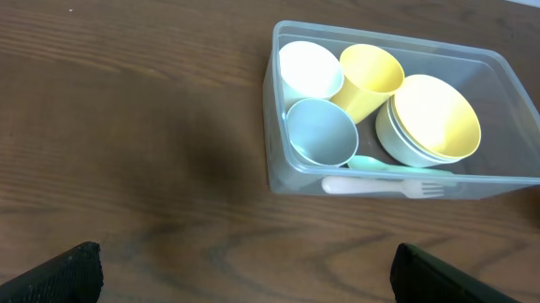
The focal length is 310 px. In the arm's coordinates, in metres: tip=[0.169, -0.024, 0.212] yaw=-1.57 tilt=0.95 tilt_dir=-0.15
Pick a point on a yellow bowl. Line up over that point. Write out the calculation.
Yellow bowl: pixel (437, 118)
Spot straight below the gripper: (194, 292)
Offset right in the picture ≈ 0.299 m
Offset up in the picture ≈ 0.211 m
Picture right, in the arm's axes = (cos(yaw), sin(yaw)) = (cos(-1.57), sin(-1.57)) = (0.001, -1.000)
Picture up, in the arm's axes = (-sin(yaw), cos(yaw)) = (1.000, 0.001)
Move = offset right × picture right + offset up × picture up = 0.299 × (0.001, -1.000) + 0.211 × (1.000, 0.001) = (0.211, -0.299) m
Target = tip + move = (0.169, -0.024) + (0.211, -0.299) = (0.380, -0.323) m
Length of the move = √(0.211² + (-0.299)²) = 0.366 m
Lined up to begin with (within 0.02 m)? 0.366 ≥ 0.02, so no
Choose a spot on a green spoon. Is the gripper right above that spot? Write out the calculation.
Green spoon: pixel (362, 162)
Spot straight below the gripper: (194, 292)
Offset right in the picture ≈ 0.198 m
Offset up in the picture ≈ 0.153 m
Picture right, in the arm's axes = (cos(yaw), sin(yaw)) = (cos(-1.57), sin(-1.57)) = (0.001, -1.000)
Picture up, in the arm's axes = (-sin(yaw), cos(yaw)) = (1.000, 0.001)
Move = offset right × picture right + offset up × picture up = 0.198 × (0.001, -1.000) + 0.153 × (1.000, 0.001) = (0.153, -0.198) m
Target = tip + move = (0.169, -0.024) + (0.153, -0.198) = (0.322, -0.222) m
Length of the move = √(0.153² + (-0.198)²) = 0.250 m
Lined up (within 0.02 m)? 0.250 ≥ 0.02, so no
